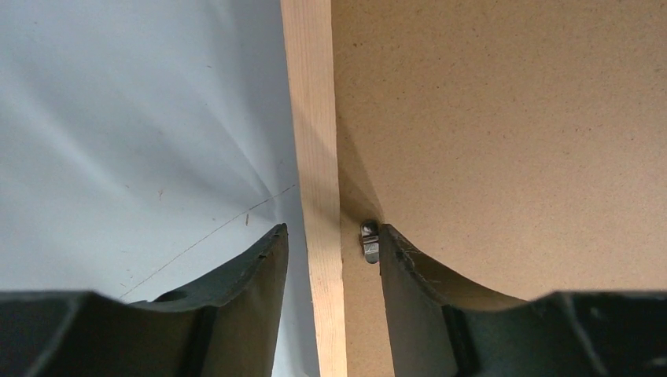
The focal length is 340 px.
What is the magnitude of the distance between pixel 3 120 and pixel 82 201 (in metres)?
0.038

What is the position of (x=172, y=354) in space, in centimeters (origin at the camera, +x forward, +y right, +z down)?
(5.3, -2.6, 2.6)

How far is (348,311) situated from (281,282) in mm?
58

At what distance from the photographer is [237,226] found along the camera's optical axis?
156mm

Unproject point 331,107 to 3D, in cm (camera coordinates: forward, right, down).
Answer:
(12.4, -0.2, -3.0)

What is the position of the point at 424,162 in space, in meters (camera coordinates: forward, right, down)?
(0.139, 0.036, -0.011)

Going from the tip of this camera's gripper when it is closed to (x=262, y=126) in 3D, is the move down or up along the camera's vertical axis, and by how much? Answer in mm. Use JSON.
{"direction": "up", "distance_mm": 44}

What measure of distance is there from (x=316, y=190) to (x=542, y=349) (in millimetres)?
105

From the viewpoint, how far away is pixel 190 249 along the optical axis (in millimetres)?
159

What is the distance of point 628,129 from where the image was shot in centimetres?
14.0

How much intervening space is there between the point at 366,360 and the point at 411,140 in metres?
0.136

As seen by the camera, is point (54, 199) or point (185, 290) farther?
point (54, 199)

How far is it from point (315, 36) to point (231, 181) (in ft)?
0.224

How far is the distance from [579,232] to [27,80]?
24.0cm

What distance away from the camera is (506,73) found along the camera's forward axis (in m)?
0.124

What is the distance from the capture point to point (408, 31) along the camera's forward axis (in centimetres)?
11.4

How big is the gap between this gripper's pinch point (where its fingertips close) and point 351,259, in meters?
0.021

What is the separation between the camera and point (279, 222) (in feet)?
0.514

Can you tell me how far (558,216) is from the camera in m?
0.158

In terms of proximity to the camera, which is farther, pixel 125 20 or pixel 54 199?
pixel 54 199

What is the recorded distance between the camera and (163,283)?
0.168 m

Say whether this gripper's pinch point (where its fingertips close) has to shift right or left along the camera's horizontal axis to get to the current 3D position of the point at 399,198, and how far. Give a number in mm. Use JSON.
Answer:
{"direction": "right", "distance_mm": 29}

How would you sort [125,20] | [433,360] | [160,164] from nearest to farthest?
[433,360], [125,20], [160,164]

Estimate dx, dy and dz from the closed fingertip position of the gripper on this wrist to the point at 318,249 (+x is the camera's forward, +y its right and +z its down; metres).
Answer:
(0.000, -0.006, 0.008)

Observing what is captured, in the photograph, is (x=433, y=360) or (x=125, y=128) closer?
(x=433, y=360)

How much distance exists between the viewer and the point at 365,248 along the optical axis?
15.6 centimetres

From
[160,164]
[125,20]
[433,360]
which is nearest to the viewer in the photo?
[433,360]
